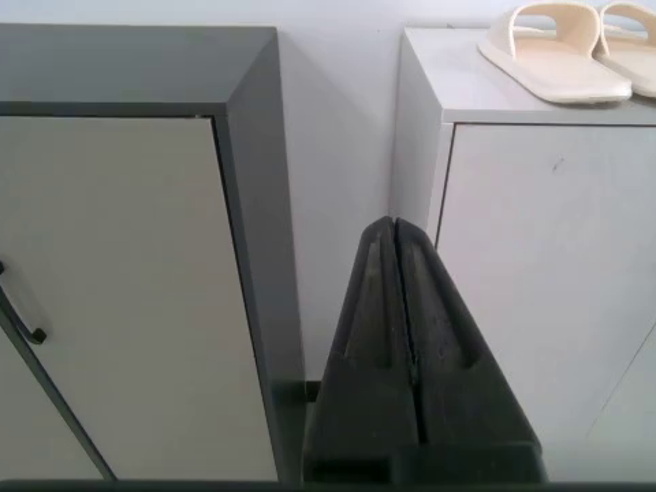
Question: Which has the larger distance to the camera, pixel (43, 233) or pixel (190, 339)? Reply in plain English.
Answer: Between pixel (43, 233) and pixel (190, 339), the object deeper in the scene is pixel (190, 339).

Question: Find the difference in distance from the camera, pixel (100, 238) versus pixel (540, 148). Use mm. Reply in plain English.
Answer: With pixel (540, 148) set to zero depth, pixel (100, 238) sits at 95 millimeters.

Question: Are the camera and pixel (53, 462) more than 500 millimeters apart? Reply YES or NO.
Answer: YES

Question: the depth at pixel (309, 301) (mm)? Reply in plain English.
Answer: In this image, the depth of pixel (309, 301) is roughly 885 millimeters.

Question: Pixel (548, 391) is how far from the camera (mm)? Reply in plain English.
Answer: The distance between the camera and pixel (548, 391) comes out to 558 millimeters.

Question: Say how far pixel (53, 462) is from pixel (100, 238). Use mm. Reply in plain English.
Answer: Measured point to point, pixel (53, 462) and pixel (100, 238) are 464 millimeters apart.

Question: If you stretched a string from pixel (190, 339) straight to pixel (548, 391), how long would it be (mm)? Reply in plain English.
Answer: The straight-line distance between pixel (190, 339) and pixel (548, 391) is 461 millimeters.

